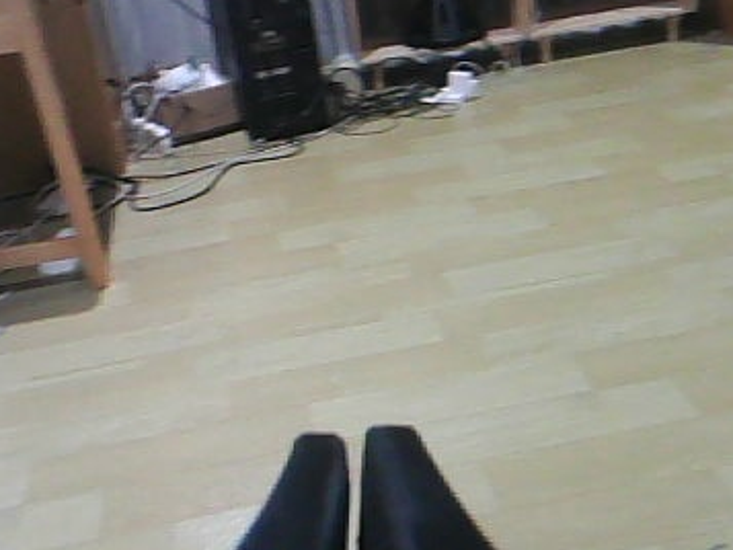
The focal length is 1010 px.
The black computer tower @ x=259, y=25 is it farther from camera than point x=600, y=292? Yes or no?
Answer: Yes
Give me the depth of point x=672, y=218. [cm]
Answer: 228.3 centimeters
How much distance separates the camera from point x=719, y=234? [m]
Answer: 2.192 meters
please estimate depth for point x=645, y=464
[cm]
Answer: 154.5 centimeters
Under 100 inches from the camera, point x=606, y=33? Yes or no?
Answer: No
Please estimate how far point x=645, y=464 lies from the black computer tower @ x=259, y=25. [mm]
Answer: 1859 millimeters
